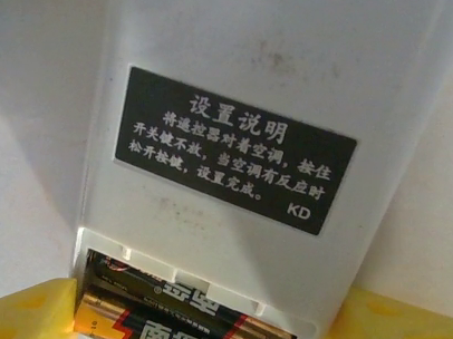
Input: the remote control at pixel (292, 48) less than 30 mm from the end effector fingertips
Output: No
